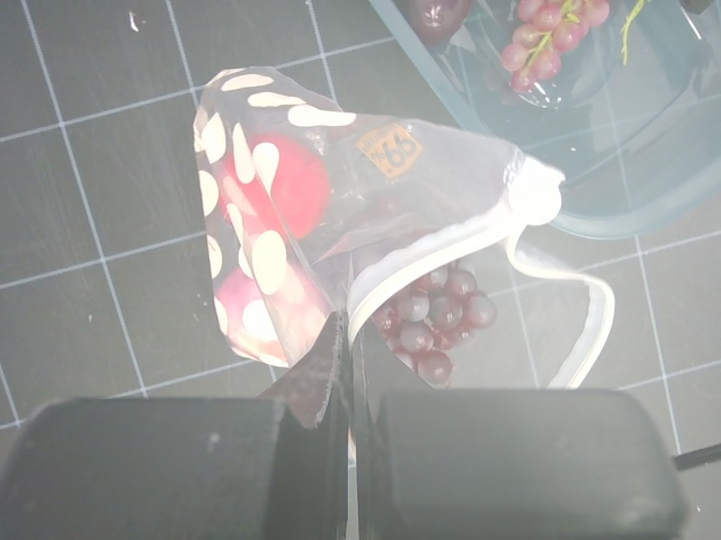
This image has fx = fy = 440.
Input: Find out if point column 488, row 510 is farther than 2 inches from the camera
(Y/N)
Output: N
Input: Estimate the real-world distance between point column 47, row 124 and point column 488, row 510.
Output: 16.3 inches
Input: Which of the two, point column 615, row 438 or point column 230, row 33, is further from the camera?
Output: Point column 230, row 33
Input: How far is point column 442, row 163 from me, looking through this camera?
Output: 6.1 inches
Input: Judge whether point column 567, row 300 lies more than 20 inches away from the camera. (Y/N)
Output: N
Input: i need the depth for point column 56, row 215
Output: 13.4 inches
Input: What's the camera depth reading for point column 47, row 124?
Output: 13.2 inches
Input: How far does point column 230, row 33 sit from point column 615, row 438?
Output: 14.9 inches
